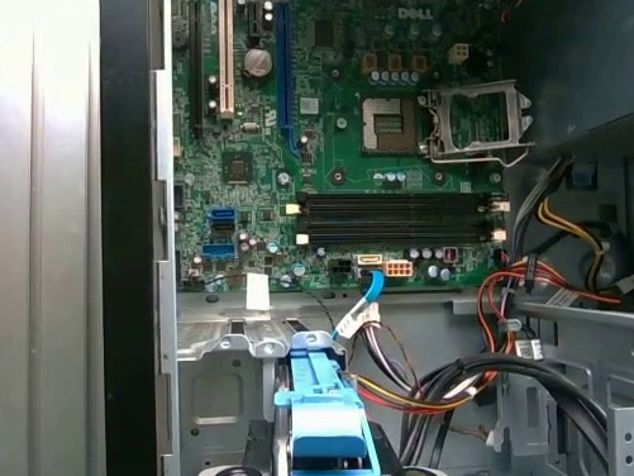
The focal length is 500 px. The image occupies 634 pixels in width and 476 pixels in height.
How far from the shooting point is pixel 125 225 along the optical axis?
0.19m

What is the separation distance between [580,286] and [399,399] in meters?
0.19

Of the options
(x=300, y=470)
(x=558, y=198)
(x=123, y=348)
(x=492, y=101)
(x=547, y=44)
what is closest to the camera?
(x=300, y=470)

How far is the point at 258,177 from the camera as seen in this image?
358mm

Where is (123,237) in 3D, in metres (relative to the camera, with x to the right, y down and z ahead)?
(-0.075, 0.000, 0.189)

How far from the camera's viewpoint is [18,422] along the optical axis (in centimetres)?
33.6

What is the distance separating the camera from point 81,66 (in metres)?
0.36

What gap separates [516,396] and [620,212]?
182 millimetres

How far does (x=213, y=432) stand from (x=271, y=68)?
266mm

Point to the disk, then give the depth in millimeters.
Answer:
(324, 437), 117 millimeters

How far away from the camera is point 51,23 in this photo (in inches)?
14.03

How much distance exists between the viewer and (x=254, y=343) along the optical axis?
0.21 meters

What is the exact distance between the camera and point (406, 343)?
0.38 m

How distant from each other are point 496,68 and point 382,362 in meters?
0.23

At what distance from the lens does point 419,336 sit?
1.256 ft

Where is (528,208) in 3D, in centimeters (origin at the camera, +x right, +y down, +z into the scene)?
(15.5, -2.2, 37.7)

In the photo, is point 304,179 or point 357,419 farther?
point 304,179

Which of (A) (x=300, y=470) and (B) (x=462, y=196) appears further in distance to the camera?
(B) (x=462, y=196)
